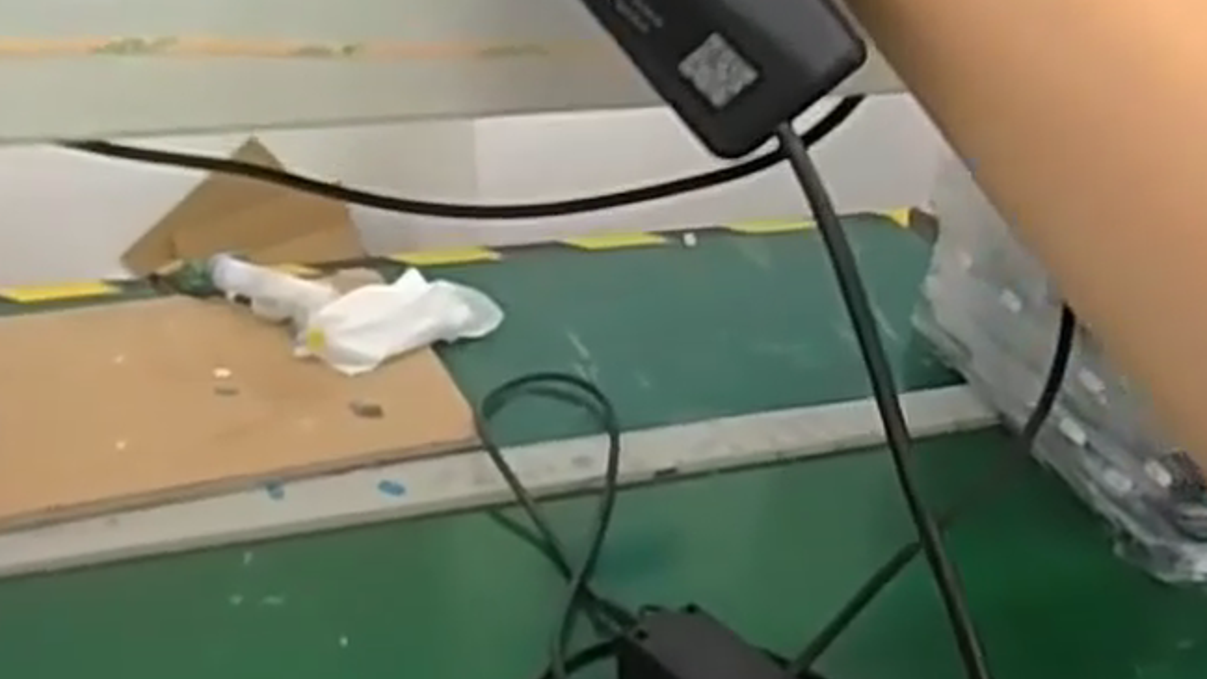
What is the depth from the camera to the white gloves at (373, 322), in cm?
97.7
